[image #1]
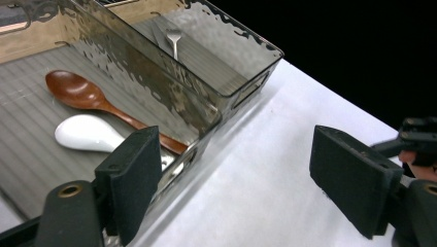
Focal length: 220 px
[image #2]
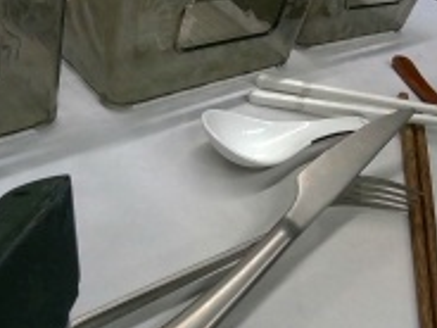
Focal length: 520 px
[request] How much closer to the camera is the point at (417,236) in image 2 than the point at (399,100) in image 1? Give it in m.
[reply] 0.383 metres
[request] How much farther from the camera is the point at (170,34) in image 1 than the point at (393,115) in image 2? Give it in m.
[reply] 0.092 metres
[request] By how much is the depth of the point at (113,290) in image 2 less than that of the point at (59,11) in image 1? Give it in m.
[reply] 0.084 metres
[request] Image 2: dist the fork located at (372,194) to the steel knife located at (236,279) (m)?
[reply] roughly 0.117 metres
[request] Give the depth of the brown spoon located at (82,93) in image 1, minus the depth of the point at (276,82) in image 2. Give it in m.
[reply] -0.096 metres
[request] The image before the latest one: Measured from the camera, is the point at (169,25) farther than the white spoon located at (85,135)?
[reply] yes
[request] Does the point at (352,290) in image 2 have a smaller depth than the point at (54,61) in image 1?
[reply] yes
